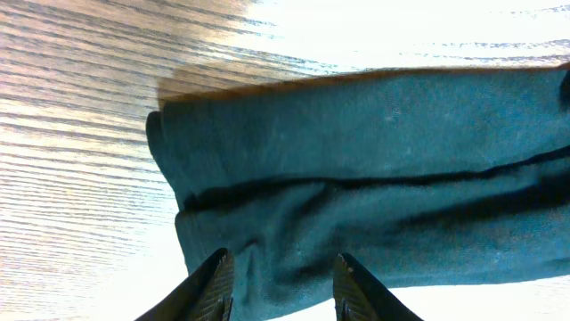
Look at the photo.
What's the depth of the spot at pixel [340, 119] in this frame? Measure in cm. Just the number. 11.7
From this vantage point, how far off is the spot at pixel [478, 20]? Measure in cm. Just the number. 11.8
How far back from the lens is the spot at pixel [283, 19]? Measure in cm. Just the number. 11.2
